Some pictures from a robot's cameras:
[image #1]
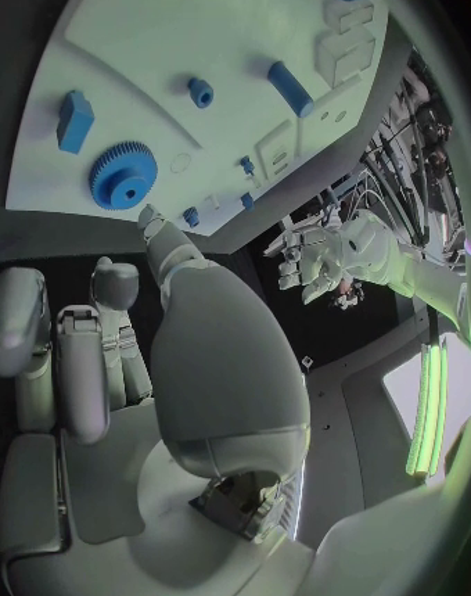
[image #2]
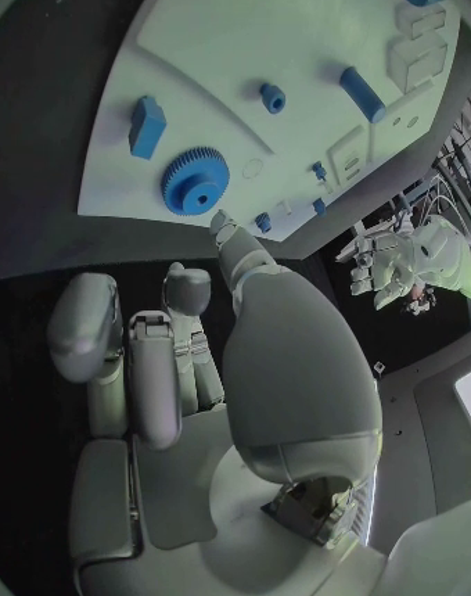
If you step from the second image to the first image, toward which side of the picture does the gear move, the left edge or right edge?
Left edge.

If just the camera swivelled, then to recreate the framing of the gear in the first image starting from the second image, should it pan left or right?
Right.

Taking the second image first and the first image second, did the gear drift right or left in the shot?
Left.

